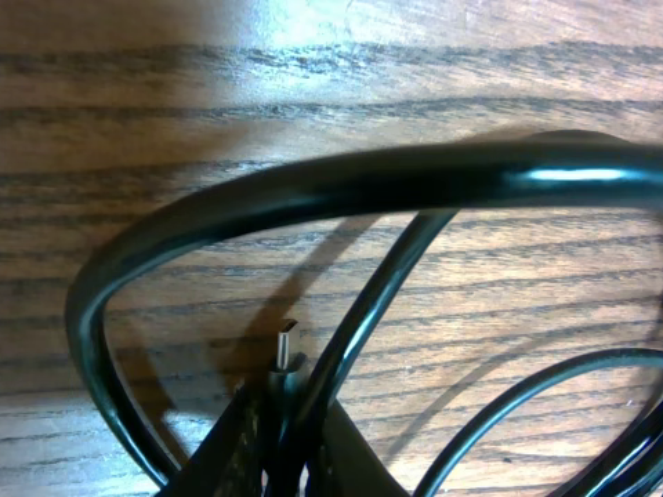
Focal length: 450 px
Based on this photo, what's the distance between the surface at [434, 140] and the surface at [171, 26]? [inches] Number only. 2.0
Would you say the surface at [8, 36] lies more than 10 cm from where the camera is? No.
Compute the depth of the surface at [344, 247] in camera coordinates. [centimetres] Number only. 8.9
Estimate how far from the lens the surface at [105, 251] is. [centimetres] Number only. 6.9
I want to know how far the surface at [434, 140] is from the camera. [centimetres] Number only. 8.7
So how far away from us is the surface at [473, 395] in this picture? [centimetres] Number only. 11.8
